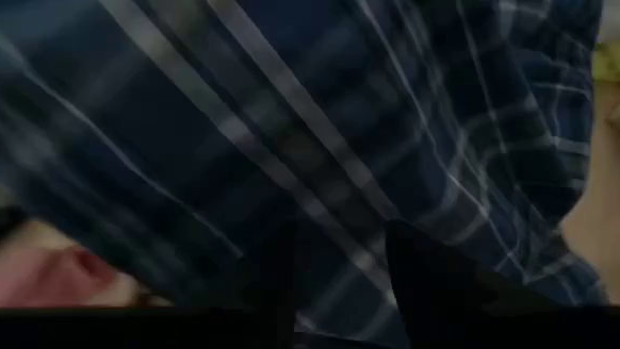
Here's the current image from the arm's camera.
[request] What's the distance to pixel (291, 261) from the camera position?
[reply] 8.6cm
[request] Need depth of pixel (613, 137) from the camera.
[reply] 33.8cm
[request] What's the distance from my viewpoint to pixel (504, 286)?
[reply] 6.5cm
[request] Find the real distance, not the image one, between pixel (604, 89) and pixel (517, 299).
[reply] 44.4cm
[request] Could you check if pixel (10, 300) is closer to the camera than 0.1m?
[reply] no
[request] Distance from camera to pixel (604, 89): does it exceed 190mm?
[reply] yes
